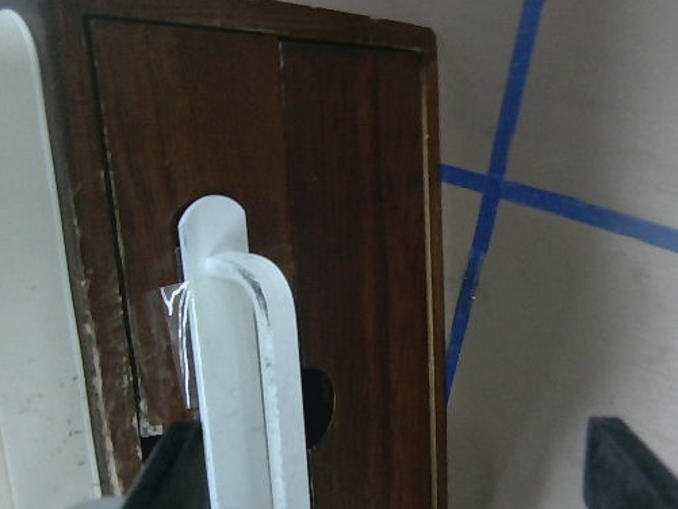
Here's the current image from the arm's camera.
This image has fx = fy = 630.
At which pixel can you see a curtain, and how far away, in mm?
not found
Which is closer: the surface at (380, 131), the surface at (246, 482)?
surface at (246, 482)
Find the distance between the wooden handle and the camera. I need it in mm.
wooden handle not found
